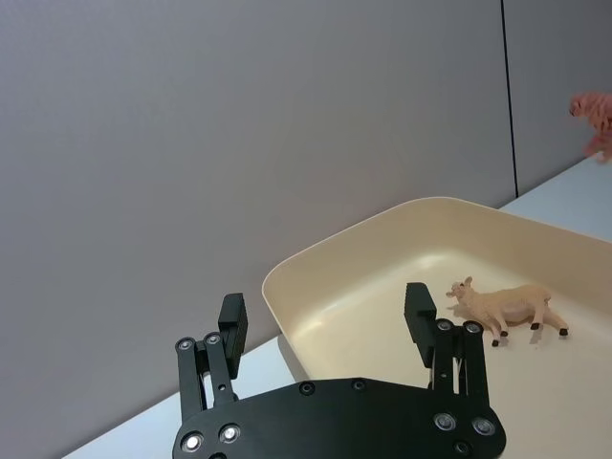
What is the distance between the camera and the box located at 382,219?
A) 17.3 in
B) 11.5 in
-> A
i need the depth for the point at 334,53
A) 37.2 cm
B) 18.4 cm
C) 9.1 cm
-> A
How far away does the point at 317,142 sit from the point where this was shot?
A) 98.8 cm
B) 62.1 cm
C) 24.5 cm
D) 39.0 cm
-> D
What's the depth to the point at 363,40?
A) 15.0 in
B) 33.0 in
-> A
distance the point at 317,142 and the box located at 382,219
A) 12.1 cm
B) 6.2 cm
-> A
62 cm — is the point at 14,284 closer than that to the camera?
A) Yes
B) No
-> A
